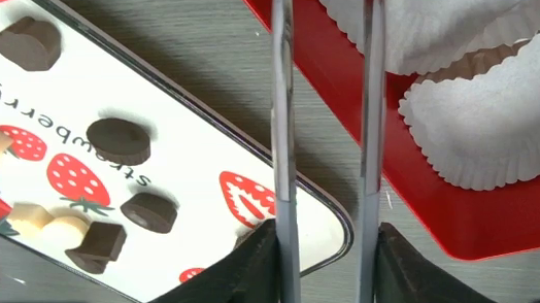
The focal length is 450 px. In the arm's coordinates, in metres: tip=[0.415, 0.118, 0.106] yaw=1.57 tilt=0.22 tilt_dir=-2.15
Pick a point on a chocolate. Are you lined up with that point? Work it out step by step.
Chocolate: at (26, 41)
Spot straight below the gripper: (362, 82)
Gap right in the picture ≈ -0.160 m
Gap up in the picture ≈ 0.016 m
Picture right, in the arm's axes = (cos(yaw), sin(yaw)) = (cos(1.57), sin(1.57)) = (0.001, 1.000)
Picture up, in the arm's axes = (-sin(yaw), cos(yaw)) = (-1.000, 0.001)
Move = gap right × picture right + gap up × picture up = -0.160 × (0.001, 1.000) + 0.016 × (-1.000, 0.001) = (-0.016, -0.160) m
New position = tip + move = (0.415, 0.118) + (-0.016, -0.160) = (0.399, -0.042) m
Length of the move = √((-0.016)² + (-0.160)²) = 0.161 m
Lined up (within 0.02 m)? 0.161 ≥ 0.02, so no
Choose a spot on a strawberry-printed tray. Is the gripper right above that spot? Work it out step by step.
Strawberry-printed tray: at (207, 170)
Spot straight below the gripper: (362, 82)
Gap right in the picture ≈ -0.094 m
Gap up in the picture ≈ -0.075 m
Picture right, in the arm's axes = (cos(yaw), sin(yaw)) = (cos(1.57), sin(1.57)) = (0.001, 1.000)
Picture up, in the arm's axes = (-sin(yaw), cos(yaw)) = (-1.000, 0.001)
Move = gap right × picture right + gap up × picture up = -0.094 × (0.001, 1.000) + (-0.075) × (-1.000, 0.001) = (0.075, -0.094) m
New position = tip + move = (0.415, 0.118) + (0.075, -0.094) = (0.490, 0.024) m
Length of the move = √(0.075² + (-0.094)²) = 0.120 m
Lined up (within 0.02 m)? 0.120 ≥ 0.02, so no
